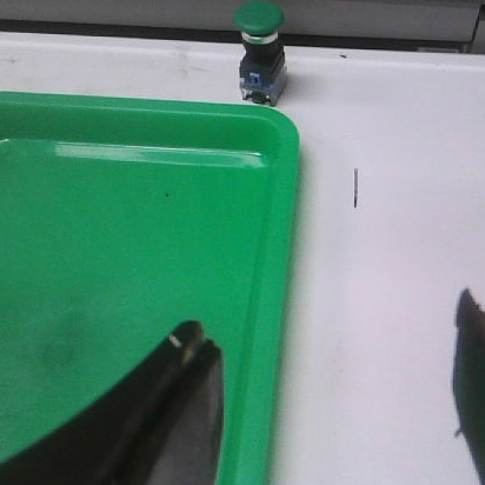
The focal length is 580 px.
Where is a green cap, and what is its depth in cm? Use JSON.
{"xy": [259, 17], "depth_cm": 43.8}
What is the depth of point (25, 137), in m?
0.446
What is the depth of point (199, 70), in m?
0.511
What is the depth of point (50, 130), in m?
0.442
